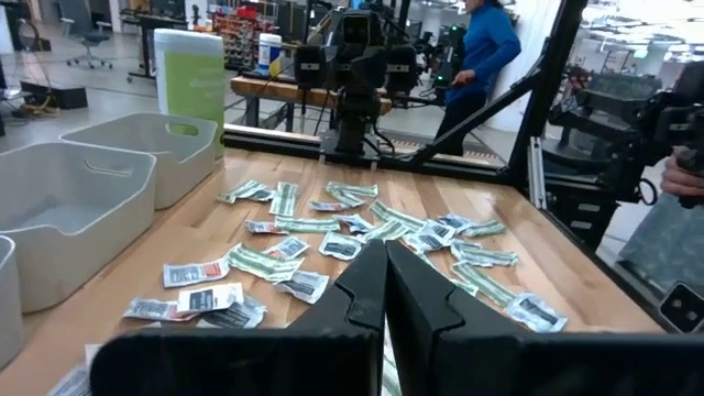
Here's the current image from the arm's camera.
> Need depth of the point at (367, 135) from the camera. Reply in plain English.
Measured from the camera, the point at (367, 135) is 767 millimeters away.
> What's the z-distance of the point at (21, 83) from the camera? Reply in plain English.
In this image, the depth of the point at (21, 83) is roughly 3425 millimeters.
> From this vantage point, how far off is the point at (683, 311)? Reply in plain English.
The point at (683, 311) appears at a camera distance of 373 millimeters.
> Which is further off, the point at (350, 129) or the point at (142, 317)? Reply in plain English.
For the point at (350, 129) versus the point at (142, 317), the deeper object is the point at (350, 129).
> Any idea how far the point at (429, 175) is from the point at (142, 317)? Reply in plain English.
The point at (429, 175) and the point at (142, 317) are 595 millimeters apart.
